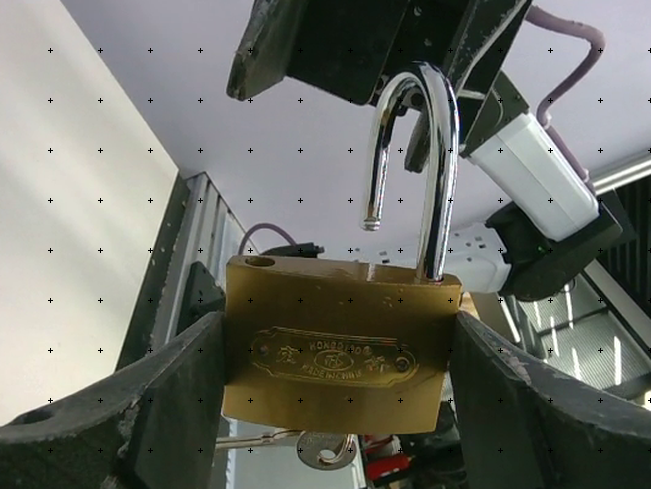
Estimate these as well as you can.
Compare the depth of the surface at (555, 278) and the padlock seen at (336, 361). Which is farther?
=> surface at (555, 278)
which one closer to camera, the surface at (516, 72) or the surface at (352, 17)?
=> surface at (352, 17)
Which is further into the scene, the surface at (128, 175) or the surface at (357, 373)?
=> surface at (128, 175)
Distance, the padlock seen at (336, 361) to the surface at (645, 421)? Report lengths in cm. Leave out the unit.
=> 7.7
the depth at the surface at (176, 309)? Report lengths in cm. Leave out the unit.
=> 48.5
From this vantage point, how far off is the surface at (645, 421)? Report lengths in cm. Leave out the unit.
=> 6.2
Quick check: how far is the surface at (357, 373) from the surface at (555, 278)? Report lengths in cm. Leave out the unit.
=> 41.6
